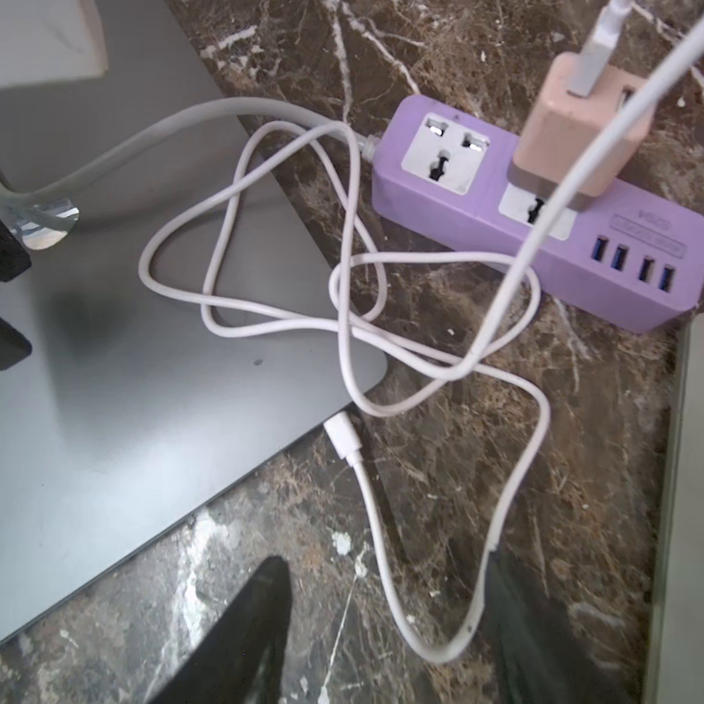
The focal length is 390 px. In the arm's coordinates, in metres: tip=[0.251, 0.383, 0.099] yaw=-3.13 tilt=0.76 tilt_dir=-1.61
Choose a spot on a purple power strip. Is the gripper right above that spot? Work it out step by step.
Purple power strip: pixel (629, 265)
Going straight down, the gripper lands at: (380, 534)
Error right in the picture ~ 0.108 m
Error up in the picture ~ 0.107 m
Picture right, in the arm's axes = (cos(yaw), sin(yaw)) = (cos(-3.13), sin(-3.13)) = (-1.000, -0.012)
Picture up, in the arm's axes = (-sin(yaw), cos(yaw)) = (0.012, -1.000)
Move = error right * picture right + error up * picture up = 0.108 * (-1.000, -0.012) + 0.107 * (0.012, -1.000) = (-0.107, -0.108) m
New position = tip + move = (0.251, 0.383) + (-0.107, -0.108) = (0.144, 0.275) m
Length of the move = sqrt((-0.107)**2 + (-0.108)**2) = 0.152 m
Lined up (within 0.02 m)? 0.152 >= 0.02, so no
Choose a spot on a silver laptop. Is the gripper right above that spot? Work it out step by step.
Silver laptop: pixel (30, 467)
Going straight down, the gripper lands at: (380, 534)
Error right in the picture ~ -0.149 m
Error up in the picture ~ 0.023 m
Picture right, in the arm's axes = (cos(yaw), sin(yaw)) = (cos(-3.13), sin(-3.13)) = (-1.000, -0.012)
Picture up, in the arm's axes = (-sin(yaw), cos(yaw)) = (0.012, -1.000)
Move = error right * picture right + error up * picture up = -0.149 * (-1.000, -0.012) + 0.023 * (0.012, -1.000) = (0.149, -0.021) m
New position = tip + move = (0.251, 0.383) + (0.149, -0.021) = (0.400, 0.362) m
Length of the move = sqrt(0.149**2 + (-0.021)**2) = 0.150 m
Lined up (within 0.02 m)? 0.150 >= 0.02, so no
